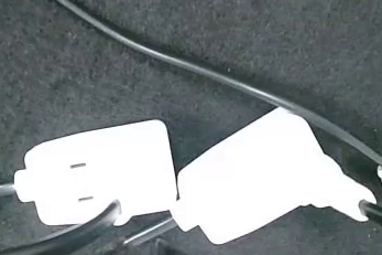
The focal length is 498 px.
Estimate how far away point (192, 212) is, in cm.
17.8
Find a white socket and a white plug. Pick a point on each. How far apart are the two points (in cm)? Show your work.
White socket: pixel (97, 172), depth ≈ 17.0 cm
White plug: pixel (262, 188), depth ≈ 16.7 cm
Offset across the image ≈ 5.6 cm
Depth offset = 17.0 − 16.7 = 0.3 cm
Straight-line distance = √(offset across the image² + depth offset²) = √(5.6² + 0.3²) = 5.6 cm
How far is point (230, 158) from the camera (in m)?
0.18
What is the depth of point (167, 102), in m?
0.18
